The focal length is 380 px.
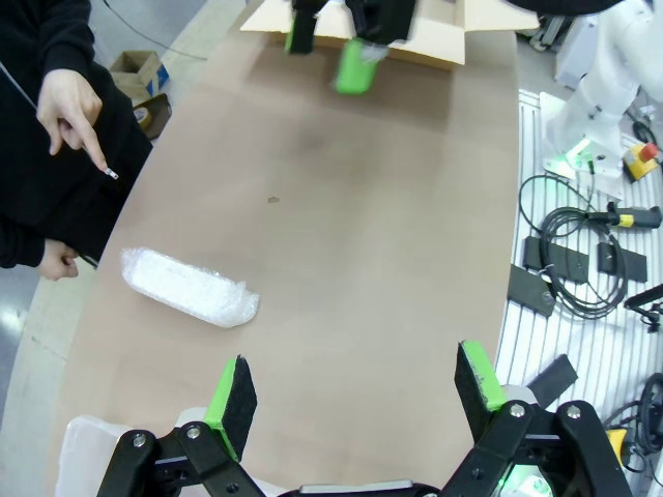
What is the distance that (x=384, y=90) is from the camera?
601 mm

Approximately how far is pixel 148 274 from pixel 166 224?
12.9 centimetres

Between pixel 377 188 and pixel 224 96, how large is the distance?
32.1cm

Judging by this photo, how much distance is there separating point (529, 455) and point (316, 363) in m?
0.395

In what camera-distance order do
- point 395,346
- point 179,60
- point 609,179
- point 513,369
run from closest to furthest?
point 395,346, point 513,369, point 609,179, point 179,60

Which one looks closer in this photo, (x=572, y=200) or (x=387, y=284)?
(x=387, y=284)

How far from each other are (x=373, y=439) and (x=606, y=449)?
1.344 feet

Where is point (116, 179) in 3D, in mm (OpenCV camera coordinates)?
(-414, -142, 635)

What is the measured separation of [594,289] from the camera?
623 millimetres

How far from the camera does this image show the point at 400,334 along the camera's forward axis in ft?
1.560

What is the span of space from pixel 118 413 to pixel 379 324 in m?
0.392

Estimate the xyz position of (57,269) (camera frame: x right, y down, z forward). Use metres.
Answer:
(-0.516, 0.032, 0.576)

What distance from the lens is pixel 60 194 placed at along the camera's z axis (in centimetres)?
51.4

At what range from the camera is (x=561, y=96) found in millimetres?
1639

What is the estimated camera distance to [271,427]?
440 mm

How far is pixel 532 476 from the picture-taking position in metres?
0.505

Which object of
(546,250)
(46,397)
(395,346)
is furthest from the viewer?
(46,397)

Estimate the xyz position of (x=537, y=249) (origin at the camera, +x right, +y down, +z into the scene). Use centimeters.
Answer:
(39.6, -0.8, 64.7)

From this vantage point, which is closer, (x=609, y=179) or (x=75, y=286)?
(x=609, y=179)

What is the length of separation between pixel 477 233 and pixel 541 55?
76.99 inches

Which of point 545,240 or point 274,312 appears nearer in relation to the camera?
point 274,312

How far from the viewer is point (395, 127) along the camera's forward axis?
0.575 meters

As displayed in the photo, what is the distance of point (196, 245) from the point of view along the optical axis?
51.8cm
